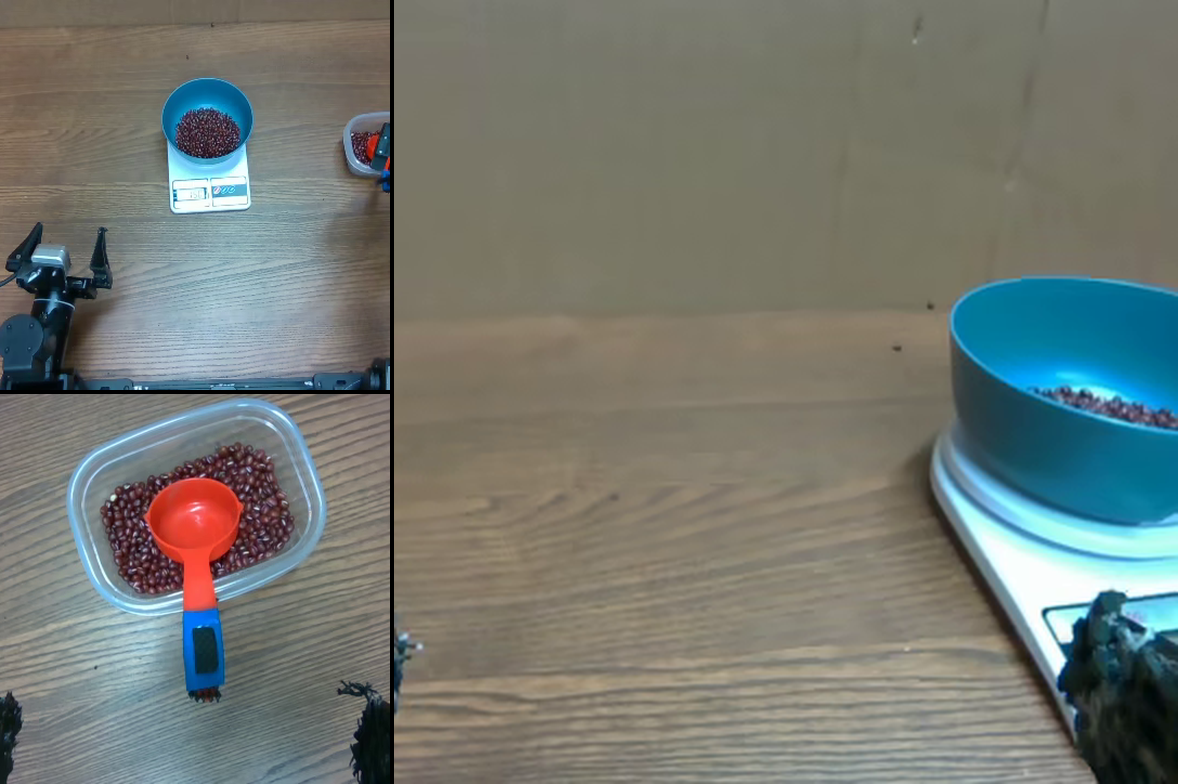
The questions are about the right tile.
What lateral correction lines the TCP up with the bowl seen at column 1136, row 445? -> 6.1 inches right, more or less.
Forward gap along the tool axis between gripper tips and the bowl seen at column 1136, row 445? -> Still 6.8 inches.
